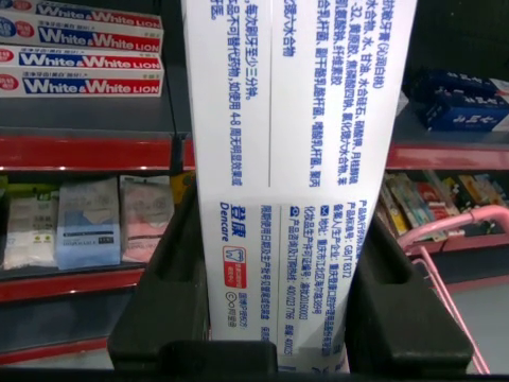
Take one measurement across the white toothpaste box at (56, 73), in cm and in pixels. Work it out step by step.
Actual span ≈ 5.4 cm
Endpoints: (56, 95), (58, 48)
Span in the image = √((58 - 56)² + (95 - 48)²) = 47 px
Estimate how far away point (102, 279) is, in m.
0.732
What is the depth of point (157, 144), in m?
0.414
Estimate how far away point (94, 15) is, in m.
0.452
